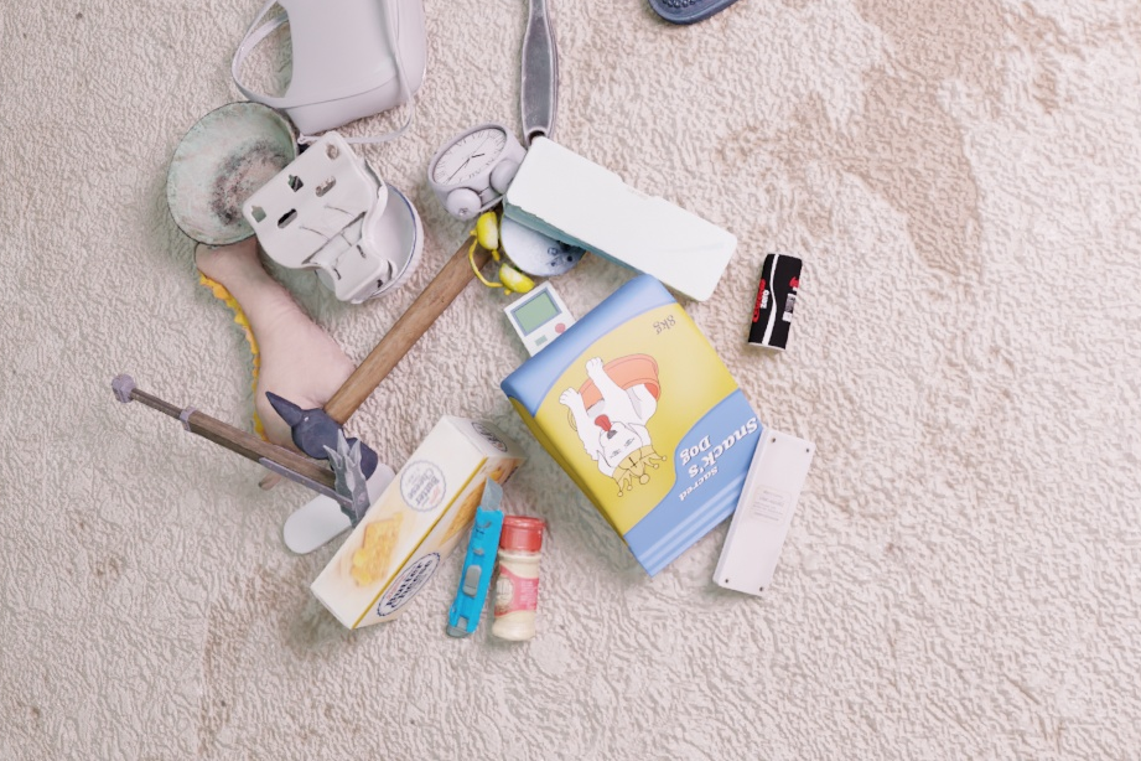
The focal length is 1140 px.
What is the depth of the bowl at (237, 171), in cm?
117.2
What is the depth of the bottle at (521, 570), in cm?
102.6
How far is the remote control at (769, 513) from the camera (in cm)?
94.2
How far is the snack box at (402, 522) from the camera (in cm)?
104.0
